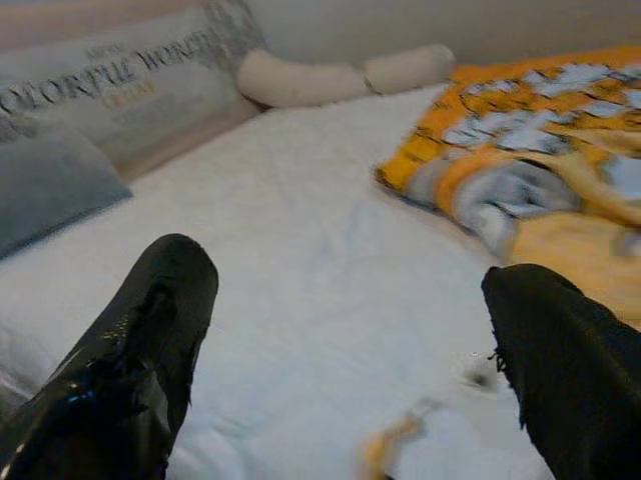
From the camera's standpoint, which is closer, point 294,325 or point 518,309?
point 518,309

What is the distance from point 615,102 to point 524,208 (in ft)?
1.292

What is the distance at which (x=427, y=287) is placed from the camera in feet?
1.301

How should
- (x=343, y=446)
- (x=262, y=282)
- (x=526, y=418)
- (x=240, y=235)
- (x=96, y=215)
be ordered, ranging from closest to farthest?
(x=526, y=418), (x=343, y=446), (x=262, y=282), (x=240, y=235), (x=96, y=215)

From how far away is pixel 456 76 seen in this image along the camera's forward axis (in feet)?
3.572

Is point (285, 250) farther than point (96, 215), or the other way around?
point (96, 215)

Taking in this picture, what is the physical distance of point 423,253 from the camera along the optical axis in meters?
0.447

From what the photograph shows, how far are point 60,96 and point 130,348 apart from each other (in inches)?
49.84

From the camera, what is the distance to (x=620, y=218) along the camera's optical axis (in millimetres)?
354

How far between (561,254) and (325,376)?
8.78 inches

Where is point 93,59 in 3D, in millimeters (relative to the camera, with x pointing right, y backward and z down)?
(-638, -1145, -506)

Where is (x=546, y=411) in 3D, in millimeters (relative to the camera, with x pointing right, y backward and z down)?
(43, -77, 33)

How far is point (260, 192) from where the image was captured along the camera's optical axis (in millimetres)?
808

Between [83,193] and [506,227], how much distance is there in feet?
2.983

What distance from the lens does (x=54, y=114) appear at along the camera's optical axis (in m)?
1.056

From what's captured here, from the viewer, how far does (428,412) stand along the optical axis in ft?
0.875

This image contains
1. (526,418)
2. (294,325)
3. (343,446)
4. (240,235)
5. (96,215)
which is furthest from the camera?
(96,215)

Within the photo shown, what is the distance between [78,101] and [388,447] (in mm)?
1204

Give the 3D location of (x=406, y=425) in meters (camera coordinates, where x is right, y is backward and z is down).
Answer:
(0.057, -0.267, 0.124)

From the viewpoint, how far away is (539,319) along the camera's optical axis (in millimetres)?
80

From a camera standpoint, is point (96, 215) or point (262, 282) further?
point (96, 215)

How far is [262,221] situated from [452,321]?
16.09 inches

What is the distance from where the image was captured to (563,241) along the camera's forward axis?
34.3 centimetres
